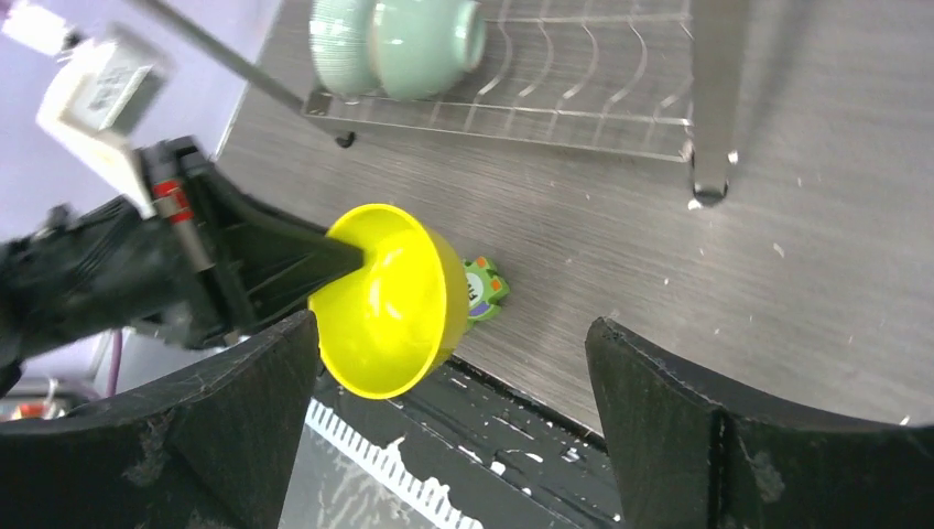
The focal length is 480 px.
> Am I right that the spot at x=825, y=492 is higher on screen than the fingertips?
No.
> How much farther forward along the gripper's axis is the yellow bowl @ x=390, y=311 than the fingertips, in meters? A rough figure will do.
Around 0.10 m.
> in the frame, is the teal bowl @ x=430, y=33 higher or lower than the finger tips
Higher.
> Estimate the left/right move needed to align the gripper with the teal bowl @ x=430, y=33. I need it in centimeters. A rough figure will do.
Left: 2 cm.
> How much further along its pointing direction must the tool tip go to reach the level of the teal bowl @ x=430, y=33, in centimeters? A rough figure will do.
Around 29 cm.
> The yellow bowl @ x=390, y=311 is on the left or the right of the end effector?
Left.
